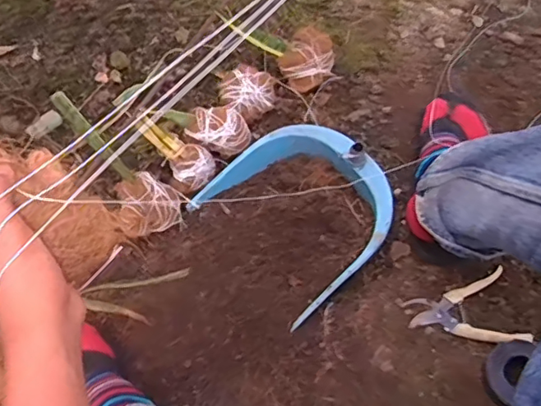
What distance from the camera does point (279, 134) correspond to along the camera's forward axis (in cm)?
80.4

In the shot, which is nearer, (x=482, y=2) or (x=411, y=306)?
(x=411, y=306)

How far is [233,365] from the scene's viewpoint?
2.432 feet

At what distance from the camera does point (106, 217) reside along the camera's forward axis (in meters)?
0.43

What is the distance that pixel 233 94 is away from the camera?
0.88 meters

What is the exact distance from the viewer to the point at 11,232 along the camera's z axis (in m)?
0.38

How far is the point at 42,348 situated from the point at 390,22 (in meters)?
0.85

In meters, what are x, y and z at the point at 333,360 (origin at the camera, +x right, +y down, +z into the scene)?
(0.084, 0.211, 0.739)

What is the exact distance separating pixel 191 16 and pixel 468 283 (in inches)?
26.14

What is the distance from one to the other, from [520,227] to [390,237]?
300 mm

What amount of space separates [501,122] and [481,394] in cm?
43.7

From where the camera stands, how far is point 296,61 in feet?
2.93

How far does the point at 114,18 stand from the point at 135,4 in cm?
5.0

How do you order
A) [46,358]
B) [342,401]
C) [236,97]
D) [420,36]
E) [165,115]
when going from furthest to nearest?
[420,36], [236,97], [165,115], [342,401], [46,358]

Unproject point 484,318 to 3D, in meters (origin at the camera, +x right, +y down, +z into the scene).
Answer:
(0.290, 0.157, 0.749)

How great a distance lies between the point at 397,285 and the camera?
0.79m

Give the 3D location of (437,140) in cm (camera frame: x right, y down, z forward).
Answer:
(23.9, -8.9, 79.1)

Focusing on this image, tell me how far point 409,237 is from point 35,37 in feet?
2.45

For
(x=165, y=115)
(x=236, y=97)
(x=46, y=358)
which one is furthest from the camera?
(x=236, y=97)

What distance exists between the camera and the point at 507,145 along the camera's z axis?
0.59m

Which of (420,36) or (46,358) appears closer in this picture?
(46,358)

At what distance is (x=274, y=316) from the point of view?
764 mm
